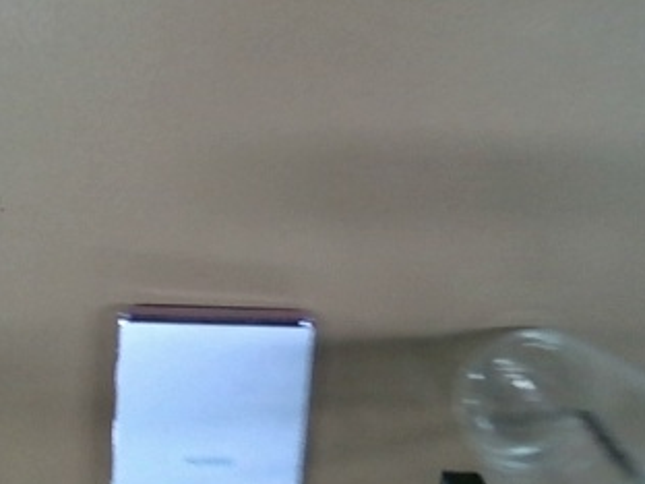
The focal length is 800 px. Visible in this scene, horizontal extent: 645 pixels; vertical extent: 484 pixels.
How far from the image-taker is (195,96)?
0.988 feet

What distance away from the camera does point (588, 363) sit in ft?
1.15

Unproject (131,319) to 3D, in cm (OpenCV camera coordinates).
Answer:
(-7.4, 3.0, 30.8)

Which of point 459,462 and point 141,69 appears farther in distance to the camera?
point 459,462

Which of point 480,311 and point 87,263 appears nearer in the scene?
point 87,263

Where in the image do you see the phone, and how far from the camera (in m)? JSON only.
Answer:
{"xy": [213, 416], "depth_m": 0.317}

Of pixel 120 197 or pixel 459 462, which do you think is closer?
pixel 120 197

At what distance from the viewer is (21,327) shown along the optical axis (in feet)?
1.02

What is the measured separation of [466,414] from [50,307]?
178mm

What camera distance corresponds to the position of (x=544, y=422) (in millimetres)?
354

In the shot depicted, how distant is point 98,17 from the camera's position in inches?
11.39

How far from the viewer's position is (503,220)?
33.2 cm

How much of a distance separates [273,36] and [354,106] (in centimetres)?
4.1

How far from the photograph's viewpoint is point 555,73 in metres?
0.32

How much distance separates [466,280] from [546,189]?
49 mm

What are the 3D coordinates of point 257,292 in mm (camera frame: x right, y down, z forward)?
(-27, 20, 322)

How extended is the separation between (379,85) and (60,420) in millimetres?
185

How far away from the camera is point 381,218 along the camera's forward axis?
12.74 inches
